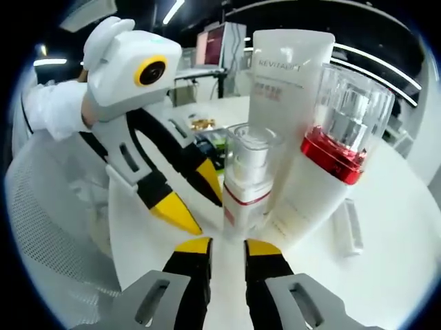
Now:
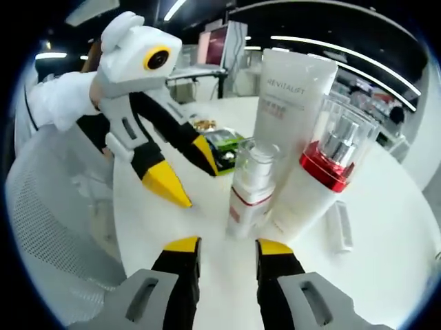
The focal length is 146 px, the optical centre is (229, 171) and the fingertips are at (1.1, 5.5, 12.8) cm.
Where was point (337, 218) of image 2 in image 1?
[345, 218]
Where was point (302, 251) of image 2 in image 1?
[306, 255]
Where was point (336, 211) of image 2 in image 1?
[345, 210]
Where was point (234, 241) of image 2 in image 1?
[232, 245]
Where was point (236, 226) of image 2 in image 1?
[231, 229]
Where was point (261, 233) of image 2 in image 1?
[261, 236]
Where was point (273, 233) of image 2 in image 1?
[274, 236]
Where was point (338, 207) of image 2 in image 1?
[347, 206]
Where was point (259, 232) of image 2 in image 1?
[259, 235]
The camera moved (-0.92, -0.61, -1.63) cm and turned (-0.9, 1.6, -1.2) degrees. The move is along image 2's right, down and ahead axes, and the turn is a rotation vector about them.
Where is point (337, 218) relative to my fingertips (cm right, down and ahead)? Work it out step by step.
In image 1: (345, 218)
Lens distortion: too large to triangulate
Depth by eye: about 16.5 cm
Right of the camera: about 15.9 cm
Down from the camera: about 6.9 cm
From the fingertips = (right, down, depth) - fingertips = (15.9, 6.9, 16.5) - (1.1, 5.5, 12.8) = (14.8, 1.4, 3.7) cm
Between the fingers? no
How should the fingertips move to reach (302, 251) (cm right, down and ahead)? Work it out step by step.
In image 1: (306, 255)
Lens distortion: too large to triangulate
Depth by eye: about 15.2 cm
Right of the camera: about 9.5 cm
Down from the camera: about 10.4 cm
From the fingertips = (right, down, depth) - fingertips = (9.5, 10.4, 15.2) - (1.1, 5.5, 12.8) = (8.4, 4.9, 2.4) cm
Between the fingers? no
